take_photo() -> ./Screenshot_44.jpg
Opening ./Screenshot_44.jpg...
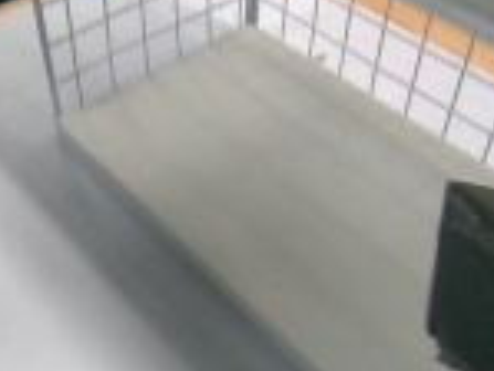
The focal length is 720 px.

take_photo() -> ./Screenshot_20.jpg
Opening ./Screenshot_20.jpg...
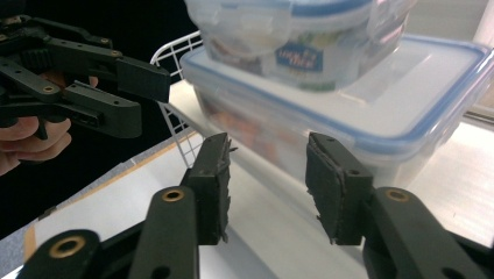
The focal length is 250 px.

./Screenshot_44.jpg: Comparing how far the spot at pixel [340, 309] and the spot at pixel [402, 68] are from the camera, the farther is the spot at pixel [402, 68].
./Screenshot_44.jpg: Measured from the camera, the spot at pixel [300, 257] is 35 centimeters away.
